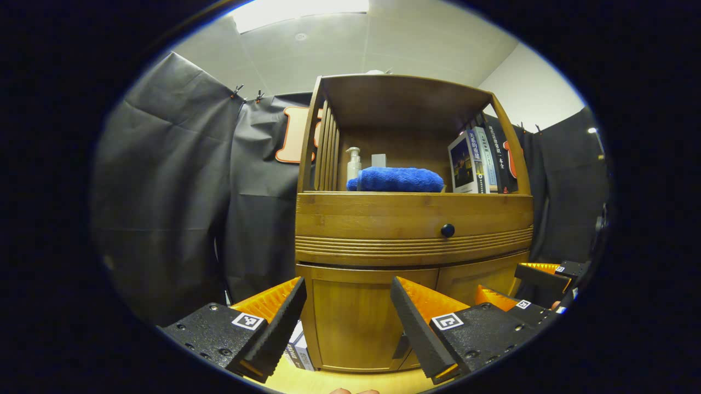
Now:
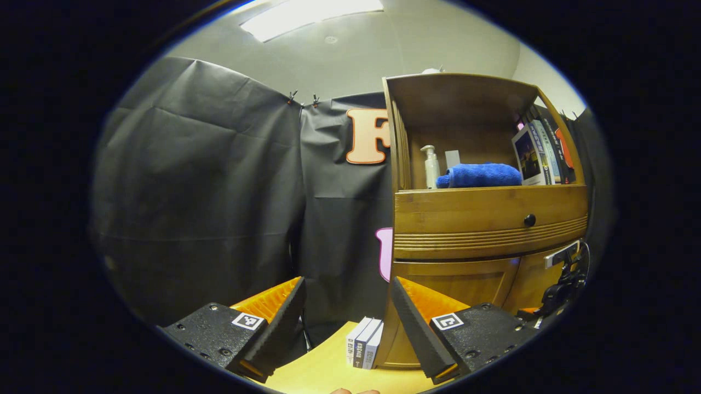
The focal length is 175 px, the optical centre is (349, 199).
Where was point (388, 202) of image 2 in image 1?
hidden
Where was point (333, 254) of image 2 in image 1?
[256, 253]
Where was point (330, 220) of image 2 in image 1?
[252, 218]
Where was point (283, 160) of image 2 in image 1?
[213, 154]
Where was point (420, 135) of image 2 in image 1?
[353, 137]
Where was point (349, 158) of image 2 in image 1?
[278, 157]
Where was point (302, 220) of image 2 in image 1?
[225, 217]
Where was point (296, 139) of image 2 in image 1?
[229, 134]
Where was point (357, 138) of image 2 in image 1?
[289, 136]
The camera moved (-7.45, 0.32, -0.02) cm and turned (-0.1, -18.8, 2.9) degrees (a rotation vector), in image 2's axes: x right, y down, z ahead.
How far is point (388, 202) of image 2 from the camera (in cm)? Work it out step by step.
Match in image 1: hidden, so can't triangulate
Depth by eye: about 64.3 cm
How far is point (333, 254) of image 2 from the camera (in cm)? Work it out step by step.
Match in image 1: (256, 253)
Lens distortion: too large to triangulate
Depth by eye: about 63.1 cm
